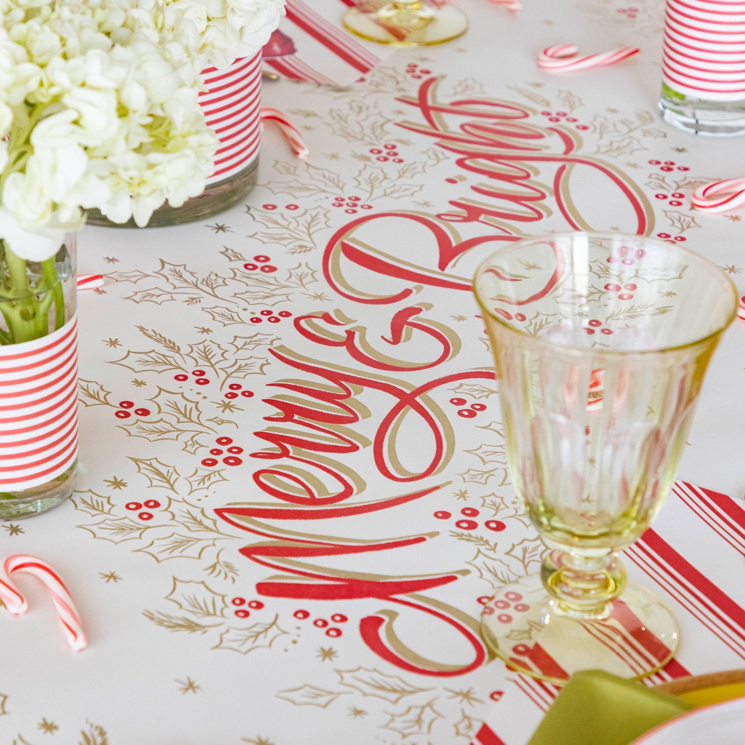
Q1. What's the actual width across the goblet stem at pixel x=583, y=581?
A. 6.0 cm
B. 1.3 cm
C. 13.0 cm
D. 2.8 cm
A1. D.

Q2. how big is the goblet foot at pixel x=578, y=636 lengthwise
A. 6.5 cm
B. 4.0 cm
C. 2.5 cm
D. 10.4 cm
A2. A.

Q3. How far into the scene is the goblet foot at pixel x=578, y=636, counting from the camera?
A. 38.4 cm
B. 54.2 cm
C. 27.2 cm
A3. B.

